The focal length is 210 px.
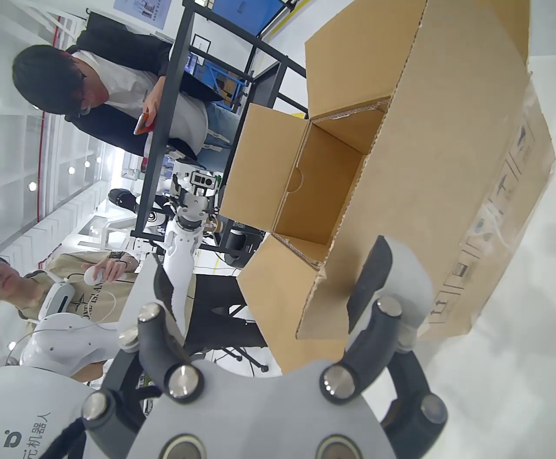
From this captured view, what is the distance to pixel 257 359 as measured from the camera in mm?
1713

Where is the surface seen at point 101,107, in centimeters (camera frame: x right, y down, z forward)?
(-61.4, -45.4, 70.7)

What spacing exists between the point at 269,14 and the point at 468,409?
420.6 cm

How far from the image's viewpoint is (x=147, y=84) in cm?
75.9

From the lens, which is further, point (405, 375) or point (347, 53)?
point (347, 53)

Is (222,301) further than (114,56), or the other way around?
(222,301)

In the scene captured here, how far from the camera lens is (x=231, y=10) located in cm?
269.7

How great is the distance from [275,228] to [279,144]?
15.4cm

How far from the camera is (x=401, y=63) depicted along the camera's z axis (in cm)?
20.3

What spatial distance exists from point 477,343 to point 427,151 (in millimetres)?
281

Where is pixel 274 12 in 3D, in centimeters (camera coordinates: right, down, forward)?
(4.4, -315.8, 272.6)

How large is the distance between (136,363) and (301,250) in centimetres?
28.6

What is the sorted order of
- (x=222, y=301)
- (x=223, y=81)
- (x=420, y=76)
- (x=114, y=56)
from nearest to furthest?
(x=420, y=76) < (x=114, y=56) < (x=222, y=301) < (x=223, y=81)

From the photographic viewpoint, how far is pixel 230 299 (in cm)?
105.1

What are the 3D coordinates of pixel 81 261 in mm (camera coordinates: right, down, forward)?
(-748, 112, 796)

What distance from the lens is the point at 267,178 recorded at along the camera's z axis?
390mm

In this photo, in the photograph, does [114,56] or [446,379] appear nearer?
[446,379]

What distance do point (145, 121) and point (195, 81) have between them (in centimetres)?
38.3

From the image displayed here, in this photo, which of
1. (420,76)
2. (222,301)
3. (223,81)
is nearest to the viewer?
(420,76)

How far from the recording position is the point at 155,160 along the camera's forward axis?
703mm

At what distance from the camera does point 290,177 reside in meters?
0.379

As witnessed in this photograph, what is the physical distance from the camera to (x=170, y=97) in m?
0.686

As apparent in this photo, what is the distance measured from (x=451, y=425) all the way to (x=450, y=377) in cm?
6.0
